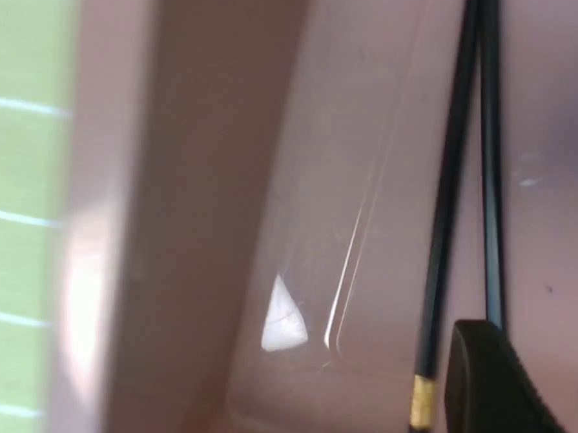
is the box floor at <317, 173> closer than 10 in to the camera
yes
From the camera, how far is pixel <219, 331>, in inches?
approx. 8.0 in
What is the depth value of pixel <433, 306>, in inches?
approx. 8.4 in
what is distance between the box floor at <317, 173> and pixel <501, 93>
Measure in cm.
approx. 6.9 cm
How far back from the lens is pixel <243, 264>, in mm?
approx. 207 mm
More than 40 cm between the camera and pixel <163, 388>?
no
